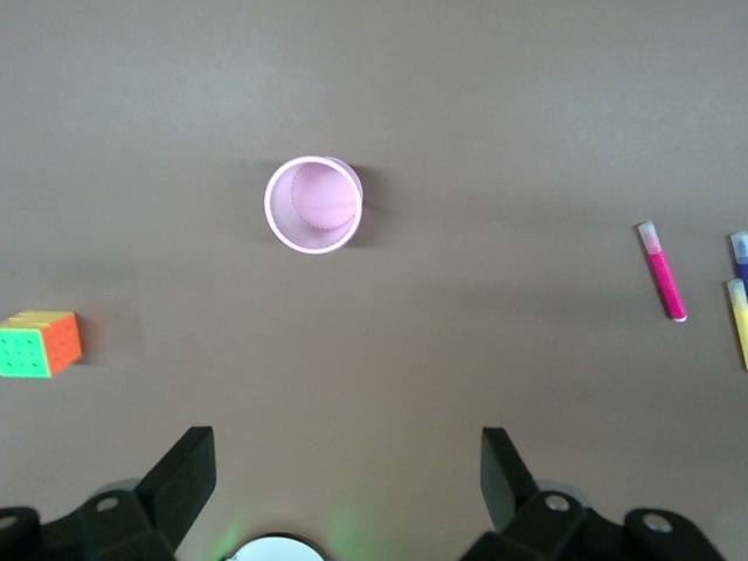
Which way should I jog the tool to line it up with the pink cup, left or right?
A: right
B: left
B
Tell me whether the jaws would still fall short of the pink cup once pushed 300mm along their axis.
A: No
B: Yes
B
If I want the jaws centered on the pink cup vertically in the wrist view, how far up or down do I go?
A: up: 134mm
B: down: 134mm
A
